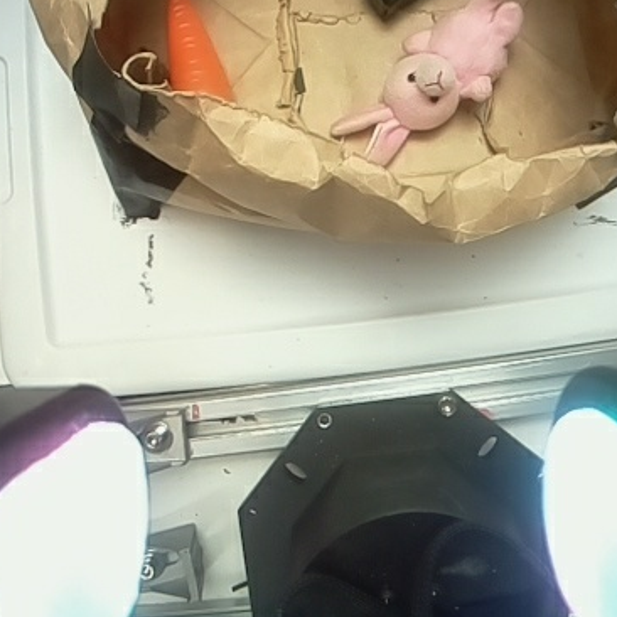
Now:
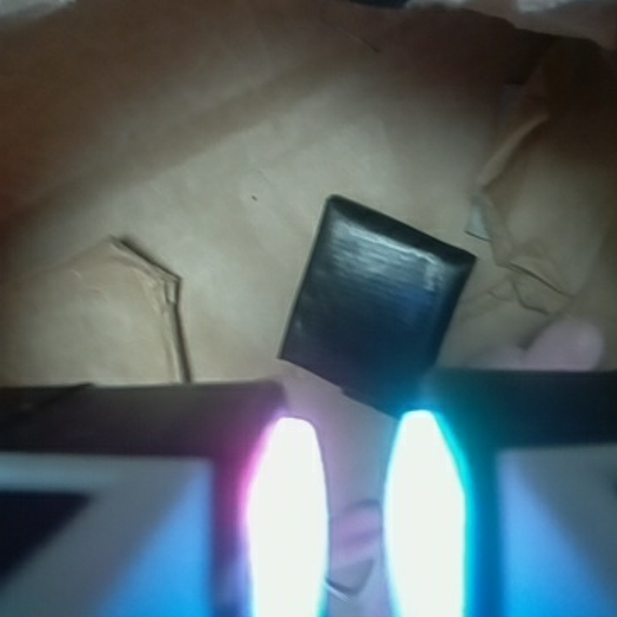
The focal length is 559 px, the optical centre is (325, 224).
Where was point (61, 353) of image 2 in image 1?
out of view
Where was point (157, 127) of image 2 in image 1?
out of view
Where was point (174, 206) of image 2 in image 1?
out of view
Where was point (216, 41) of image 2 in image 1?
out of view
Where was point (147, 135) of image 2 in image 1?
out of view
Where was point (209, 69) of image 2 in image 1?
out of view
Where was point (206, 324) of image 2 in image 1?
out of view
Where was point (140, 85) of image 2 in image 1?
out of view
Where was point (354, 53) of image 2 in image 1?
out of view
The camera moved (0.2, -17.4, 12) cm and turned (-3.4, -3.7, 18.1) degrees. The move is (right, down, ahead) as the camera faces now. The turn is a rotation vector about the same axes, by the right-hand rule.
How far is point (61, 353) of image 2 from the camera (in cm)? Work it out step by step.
In image 1: out of view, so can't triangulate
Estimated depth ≈ 17.3 cm
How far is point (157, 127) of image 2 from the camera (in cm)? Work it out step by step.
In image 1: out of view, so can't triangulate
Estimated depth ≈ 16.8 cm
